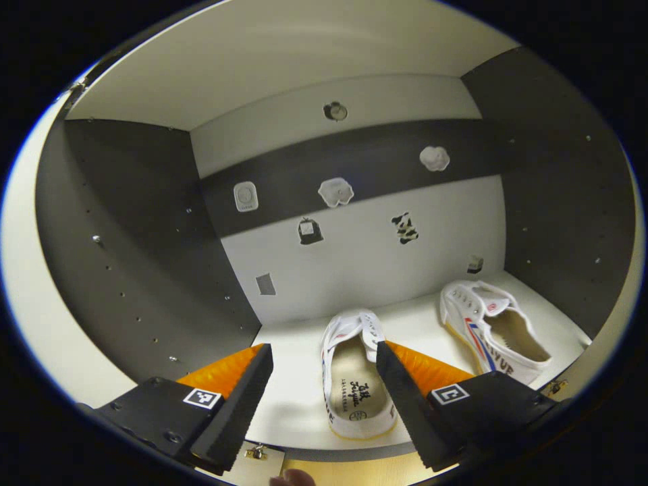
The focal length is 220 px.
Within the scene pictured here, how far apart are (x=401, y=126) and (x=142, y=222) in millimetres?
361

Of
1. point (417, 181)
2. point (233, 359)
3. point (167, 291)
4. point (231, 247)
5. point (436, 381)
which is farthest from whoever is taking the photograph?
point (231, 247)

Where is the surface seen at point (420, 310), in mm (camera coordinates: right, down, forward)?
(157, 122, 308)

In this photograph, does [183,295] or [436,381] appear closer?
[436,381]

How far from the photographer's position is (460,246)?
308mm

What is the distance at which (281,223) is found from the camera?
1.040ft

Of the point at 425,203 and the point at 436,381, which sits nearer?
the point at 436,381

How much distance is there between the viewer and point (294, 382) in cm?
22.2

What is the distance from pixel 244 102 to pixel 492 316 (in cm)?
45.8

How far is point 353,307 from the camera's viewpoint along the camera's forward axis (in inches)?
14.06

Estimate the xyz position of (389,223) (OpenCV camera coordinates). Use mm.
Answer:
(97, -33, 307)

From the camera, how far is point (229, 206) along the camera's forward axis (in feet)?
1.02

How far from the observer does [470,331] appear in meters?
0.18

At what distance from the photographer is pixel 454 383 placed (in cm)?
6.8

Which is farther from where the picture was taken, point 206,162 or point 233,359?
point 206,162

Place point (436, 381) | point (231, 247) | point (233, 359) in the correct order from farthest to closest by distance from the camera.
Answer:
point (231, 247)
point (233, 359)
point (436, 381)

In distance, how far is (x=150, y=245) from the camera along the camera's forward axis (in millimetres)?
179

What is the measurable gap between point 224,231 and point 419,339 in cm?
34.8

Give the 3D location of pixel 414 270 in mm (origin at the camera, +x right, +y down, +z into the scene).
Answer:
(148, 50, 328)

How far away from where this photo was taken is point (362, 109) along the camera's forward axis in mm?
252

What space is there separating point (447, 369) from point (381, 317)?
246 millimetres

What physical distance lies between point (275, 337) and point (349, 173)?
0.32 metres

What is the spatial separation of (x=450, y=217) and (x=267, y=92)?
0.36 metres
